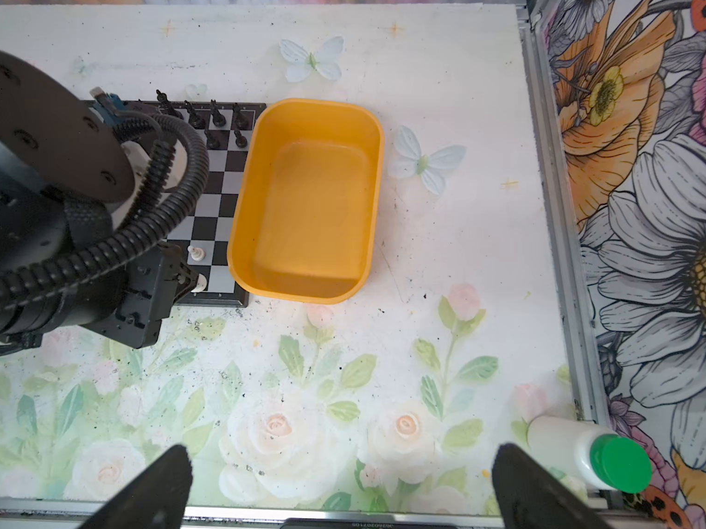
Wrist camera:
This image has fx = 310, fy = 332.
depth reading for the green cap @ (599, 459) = 26.0 cm
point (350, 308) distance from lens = 39.8 cm
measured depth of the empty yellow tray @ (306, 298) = 33.4 cm
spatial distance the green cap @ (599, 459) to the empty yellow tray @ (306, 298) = 29.2 cm
